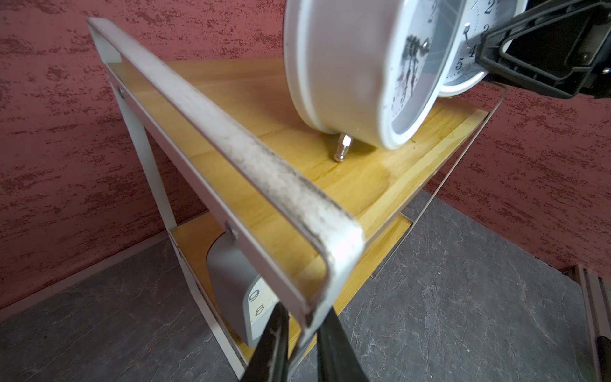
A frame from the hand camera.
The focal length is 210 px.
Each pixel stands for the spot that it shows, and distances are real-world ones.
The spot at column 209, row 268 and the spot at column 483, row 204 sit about 82 centimetres from each other.
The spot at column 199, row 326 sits 33 centimetres from the camera.
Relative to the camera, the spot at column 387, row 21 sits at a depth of 6 centimetres.
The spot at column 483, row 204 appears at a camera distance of 67 centimetres.
